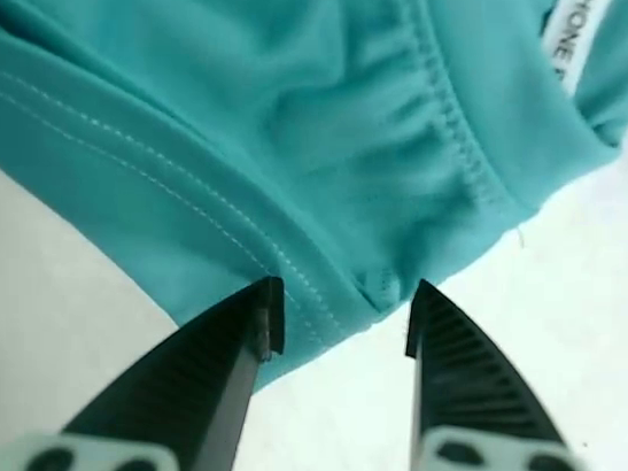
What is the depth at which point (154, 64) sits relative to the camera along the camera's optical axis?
0.115m

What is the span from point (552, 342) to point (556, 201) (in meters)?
0.042

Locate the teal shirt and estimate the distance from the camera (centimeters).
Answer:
(219,84), 11.6 centimeters

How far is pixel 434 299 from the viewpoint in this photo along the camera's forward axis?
0.119m

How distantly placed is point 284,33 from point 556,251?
0.275 ft

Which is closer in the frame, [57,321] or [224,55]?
[224,55]

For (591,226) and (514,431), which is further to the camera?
(591,226)

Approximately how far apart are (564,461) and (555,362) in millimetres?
76

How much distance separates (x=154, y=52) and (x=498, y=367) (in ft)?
0.318

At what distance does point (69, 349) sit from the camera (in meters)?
0.149

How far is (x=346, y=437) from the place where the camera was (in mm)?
159

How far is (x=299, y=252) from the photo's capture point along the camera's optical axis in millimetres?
128

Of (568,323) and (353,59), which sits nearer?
(353,59)

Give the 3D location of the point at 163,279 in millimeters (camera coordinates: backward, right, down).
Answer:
(-135, -39, 11)

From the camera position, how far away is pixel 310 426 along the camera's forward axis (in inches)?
6.22

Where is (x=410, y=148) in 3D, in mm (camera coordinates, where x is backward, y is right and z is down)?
(-118, 22, -20)

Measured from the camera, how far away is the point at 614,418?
0.152m

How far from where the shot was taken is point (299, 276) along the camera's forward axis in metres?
0.131
